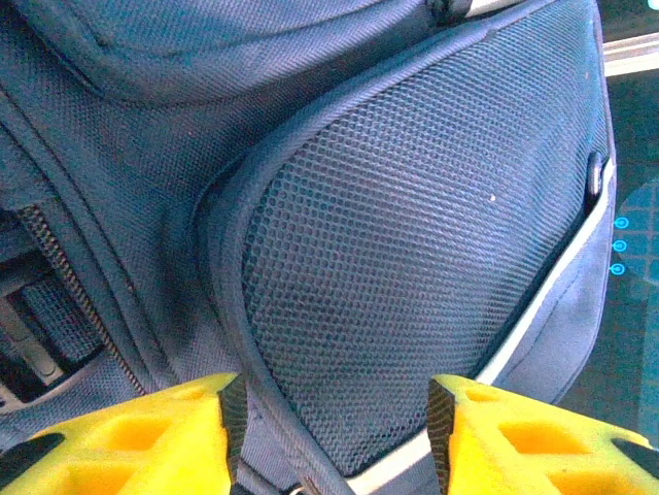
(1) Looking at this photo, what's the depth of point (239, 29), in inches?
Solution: About 3.9 inches.
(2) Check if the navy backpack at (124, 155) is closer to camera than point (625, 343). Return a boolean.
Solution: True
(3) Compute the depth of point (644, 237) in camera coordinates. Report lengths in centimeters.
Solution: About 60.8 centimeters.
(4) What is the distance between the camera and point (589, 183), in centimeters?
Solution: About 18.8 centimeters.
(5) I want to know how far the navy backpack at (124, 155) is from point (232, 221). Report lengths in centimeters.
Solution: About 3.2 centimeters.
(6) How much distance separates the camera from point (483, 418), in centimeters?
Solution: About 6.8 centimeters.
